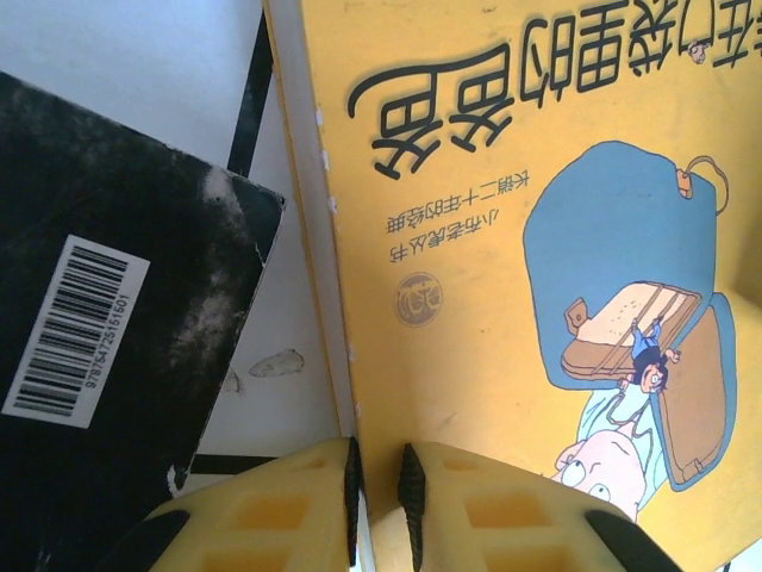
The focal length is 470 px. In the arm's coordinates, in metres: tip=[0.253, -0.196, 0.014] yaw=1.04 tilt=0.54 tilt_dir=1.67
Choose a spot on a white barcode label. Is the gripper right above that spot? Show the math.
White barcode label: pixel (106, 358)
Where the gripper would land: (385, 460)
Offset right in the image: about -0.046 m
Offset up in the image: about 0.029 m
Image right, in the arm's axes = (cos(yaw), sin(yaw)) = (cos(1.04), sin(1.04)) = (0.506, 0.862)
Image up, in the arm's axes = (-sin(yaw), cos(yaw)) = (-0.862, 0.506)
Move = offset right * image right + offset up * image up = -0.046 * (0.506, 0.862) + 0.029 * (-0.862, 0.506) = (-0.048, -0.025) m
Target = tip + move = (0.253, -0.196) + (-0.048, -0.025) = (0.205, -0.221) m
Length of the move = sqrt((-0.048)^2 + (-0.025)^2) = 0.054 m
Lined up (within 0.02 m)? 0.054 >= 0.02, so no
